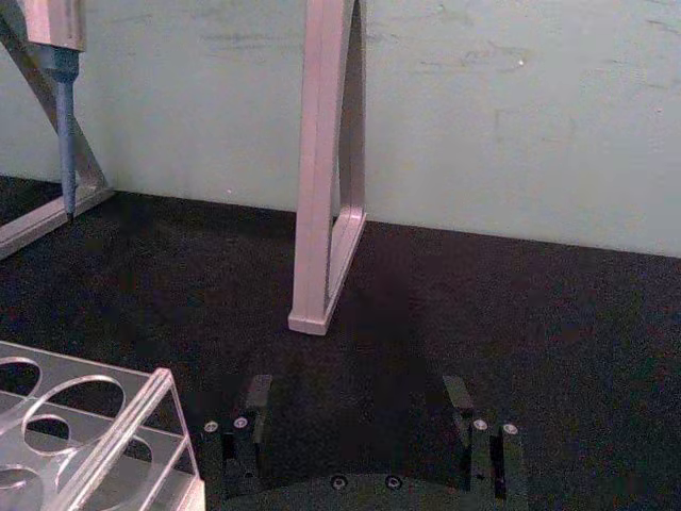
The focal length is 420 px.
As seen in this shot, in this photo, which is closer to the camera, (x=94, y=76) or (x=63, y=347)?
(x=63, y=347)

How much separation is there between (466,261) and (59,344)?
0.309m

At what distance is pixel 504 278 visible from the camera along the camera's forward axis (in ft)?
1.119

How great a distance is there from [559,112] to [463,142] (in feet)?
0.257

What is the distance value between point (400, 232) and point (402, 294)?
0.098 meters

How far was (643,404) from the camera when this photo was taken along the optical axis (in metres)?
0.239

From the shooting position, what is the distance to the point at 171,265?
34.6 cm

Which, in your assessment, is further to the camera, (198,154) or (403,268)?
(198,154)

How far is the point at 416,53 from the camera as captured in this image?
343mm

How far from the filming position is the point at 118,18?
379 mm

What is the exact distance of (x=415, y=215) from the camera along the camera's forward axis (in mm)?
414

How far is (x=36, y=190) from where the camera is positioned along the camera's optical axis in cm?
46.9

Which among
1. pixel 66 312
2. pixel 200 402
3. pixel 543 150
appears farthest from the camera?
pixel 543 150

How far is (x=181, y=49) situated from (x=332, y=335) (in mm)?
299

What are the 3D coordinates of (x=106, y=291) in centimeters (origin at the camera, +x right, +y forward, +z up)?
(-17.4, 31.3, -2.7)

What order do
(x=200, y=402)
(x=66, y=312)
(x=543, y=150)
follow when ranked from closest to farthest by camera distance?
(x=200, y=402)
(x=66, y=312)
(x=543, y=150)

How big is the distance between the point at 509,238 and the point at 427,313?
0.482 ft

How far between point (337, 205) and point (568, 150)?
0.681ft

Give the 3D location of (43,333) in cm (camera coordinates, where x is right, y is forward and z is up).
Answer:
(-19.4, 27.3, -5.1)

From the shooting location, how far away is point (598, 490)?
7.74 inches

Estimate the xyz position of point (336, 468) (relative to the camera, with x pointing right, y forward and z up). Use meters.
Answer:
(-0.001, 0.203, -0.104)

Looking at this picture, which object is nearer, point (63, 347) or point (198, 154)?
point (63, 347)

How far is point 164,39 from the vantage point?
381 millimetres
